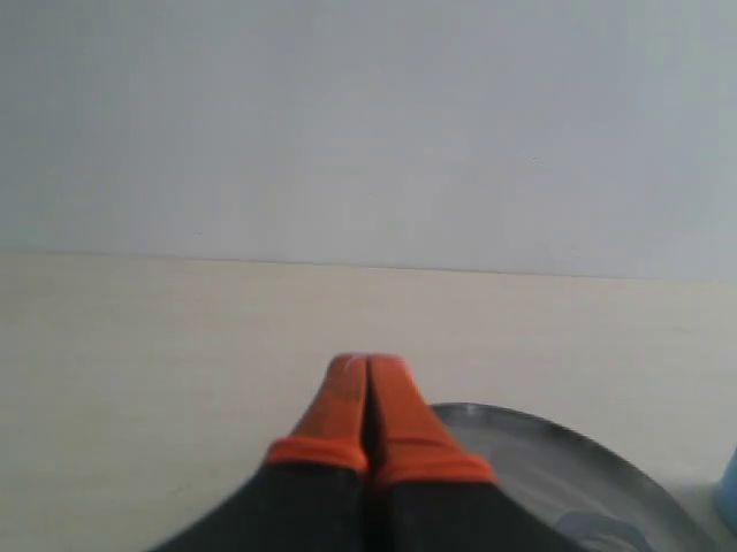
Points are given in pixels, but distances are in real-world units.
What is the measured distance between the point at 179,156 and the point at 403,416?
0.593 m

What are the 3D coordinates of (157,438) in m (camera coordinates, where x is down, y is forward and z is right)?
(0.137, 0.415, -0.152)

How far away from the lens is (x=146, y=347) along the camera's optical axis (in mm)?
513

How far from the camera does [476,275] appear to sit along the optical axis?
76.3 centimetres

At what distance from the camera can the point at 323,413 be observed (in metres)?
0.091

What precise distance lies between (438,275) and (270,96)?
1.018 feet

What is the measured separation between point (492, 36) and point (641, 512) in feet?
1.609

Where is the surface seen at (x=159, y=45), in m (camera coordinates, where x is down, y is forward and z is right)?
(-0.208, 0.578, -0.209)

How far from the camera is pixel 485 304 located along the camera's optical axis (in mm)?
688

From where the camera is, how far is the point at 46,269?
2.020 feet

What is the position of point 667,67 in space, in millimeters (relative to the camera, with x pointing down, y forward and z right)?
(-225, 700, 368)

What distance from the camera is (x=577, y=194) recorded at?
29.71 inches

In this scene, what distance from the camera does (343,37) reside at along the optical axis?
0.610 m

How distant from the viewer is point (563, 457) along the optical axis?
451 millimetres

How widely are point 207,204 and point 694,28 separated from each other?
616mm

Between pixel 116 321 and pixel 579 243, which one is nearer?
pixel 116 321

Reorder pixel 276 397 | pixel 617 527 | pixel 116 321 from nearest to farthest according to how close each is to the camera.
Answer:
1. pixel 617 527
2. pixel 276 397
3. pixel 116 321

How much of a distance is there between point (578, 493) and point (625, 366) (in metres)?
0.221

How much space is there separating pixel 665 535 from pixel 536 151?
455 millimetres

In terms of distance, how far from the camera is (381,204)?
70.4 centimetres

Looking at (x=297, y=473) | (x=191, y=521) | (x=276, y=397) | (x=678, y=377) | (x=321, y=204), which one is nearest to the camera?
(x=297, y=473)

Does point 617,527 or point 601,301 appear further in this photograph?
point 601,301

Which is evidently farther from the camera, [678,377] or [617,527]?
[678,377]
